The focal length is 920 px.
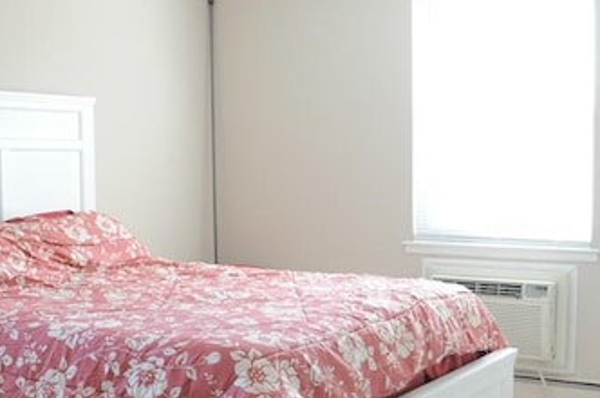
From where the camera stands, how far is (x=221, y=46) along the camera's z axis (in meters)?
5.44

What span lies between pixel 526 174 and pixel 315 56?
1319mm

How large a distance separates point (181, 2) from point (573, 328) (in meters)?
2.72

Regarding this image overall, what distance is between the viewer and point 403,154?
486 centimetres

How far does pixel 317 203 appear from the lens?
5.13 metres

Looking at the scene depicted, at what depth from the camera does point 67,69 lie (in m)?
4.53

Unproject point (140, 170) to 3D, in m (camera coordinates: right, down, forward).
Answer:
(-0.87, -0.15, 4.98)

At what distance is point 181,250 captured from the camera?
5283mm

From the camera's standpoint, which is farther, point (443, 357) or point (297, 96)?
point (297, 96)

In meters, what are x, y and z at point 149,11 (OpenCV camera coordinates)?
(-0.82, -1.02, 5.03)

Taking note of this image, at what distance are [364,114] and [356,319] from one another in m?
2.40

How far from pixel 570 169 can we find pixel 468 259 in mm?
646

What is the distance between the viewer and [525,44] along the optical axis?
4.54m

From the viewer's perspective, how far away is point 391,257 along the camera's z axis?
491 centimetres

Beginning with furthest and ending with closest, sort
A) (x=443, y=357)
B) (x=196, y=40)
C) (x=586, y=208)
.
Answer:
(x=196, y=40), (x=586, y=208), (x=443, y=357)

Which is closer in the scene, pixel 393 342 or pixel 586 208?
pixel 393 342

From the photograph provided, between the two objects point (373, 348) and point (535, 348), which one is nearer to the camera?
point (373, 348)

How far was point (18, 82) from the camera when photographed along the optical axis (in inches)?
168

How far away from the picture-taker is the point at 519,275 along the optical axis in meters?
4.54

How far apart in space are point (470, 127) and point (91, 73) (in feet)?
6.31

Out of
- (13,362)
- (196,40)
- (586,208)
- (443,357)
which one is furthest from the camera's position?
(196,40)

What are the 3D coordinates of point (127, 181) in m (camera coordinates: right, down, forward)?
(-0.92, -0.09, 4.89)

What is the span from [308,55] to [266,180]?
736 millimetres
